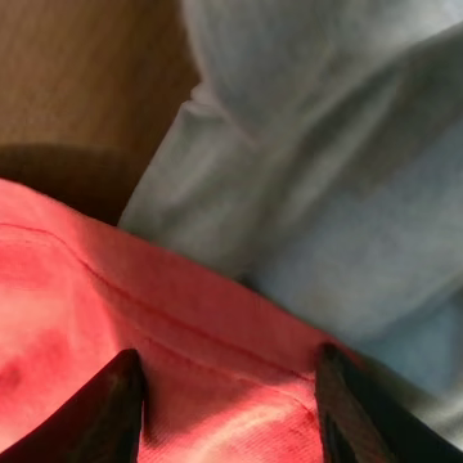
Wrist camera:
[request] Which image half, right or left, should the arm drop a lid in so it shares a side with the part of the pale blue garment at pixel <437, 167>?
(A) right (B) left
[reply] A
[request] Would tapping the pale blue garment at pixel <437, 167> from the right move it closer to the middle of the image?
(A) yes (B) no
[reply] A
